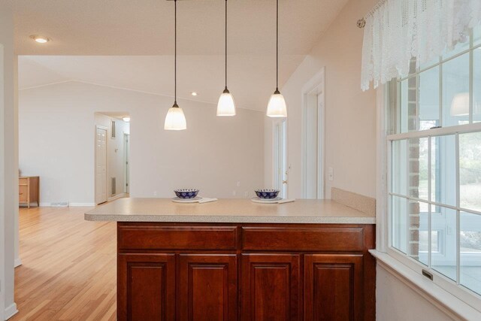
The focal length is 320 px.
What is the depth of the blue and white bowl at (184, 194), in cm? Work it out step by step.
Edges: (174, 192), (198, 192)
Real size ≈ 18.6 cm
Size in pixels = 198 − 174 = 24 px
Distance from the camera = focal length × real size / size in pixels = 320 × 18.6 / 24 = 248.0 cm
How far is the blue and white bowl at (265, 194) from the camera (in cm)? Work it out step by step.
Edges: (254, 192), (279, 192)
Real size ≈ 18.3 cm
Size in pixels = 279 − 254 = 25 px
Distance from the camera = focal length × real size / size in pixels = 320 × 18.3 / 25 = 234.2 cm
